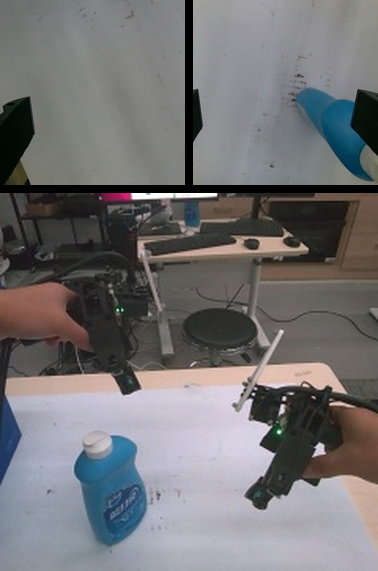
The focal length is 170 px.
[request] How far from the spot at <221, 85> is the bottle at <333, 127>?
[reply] My estimate is 211 mm.
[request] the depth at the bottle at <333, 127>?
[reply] That's 165 mm.
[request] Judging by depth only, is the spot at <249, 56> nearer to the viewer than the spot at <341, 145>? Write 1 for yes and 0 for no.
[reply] 0
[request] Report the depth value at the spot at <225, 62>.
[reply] Maybe 289 mm.
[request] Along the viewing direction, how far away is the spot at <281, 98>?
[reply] The camera is 309 mm from the spot at <281, 98>.
